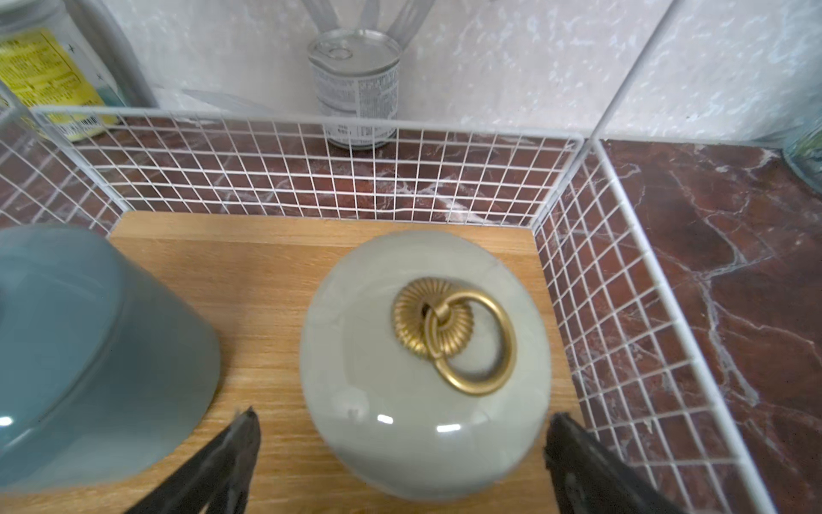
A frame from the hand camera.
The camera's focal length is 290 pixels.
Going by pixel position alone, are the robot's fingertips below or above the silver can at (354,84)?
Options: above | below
below
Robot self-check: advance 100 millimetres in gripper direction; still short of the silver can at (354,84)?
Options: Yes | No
Yes
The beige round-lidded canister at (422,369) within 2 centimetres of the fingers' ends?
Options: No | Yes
No
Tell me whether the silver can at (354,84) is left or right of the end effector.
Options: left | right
left
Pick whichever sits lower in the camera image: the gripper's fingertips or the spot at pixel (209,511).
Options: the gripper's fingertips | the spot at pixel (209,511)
the spot at pixel (209,511)
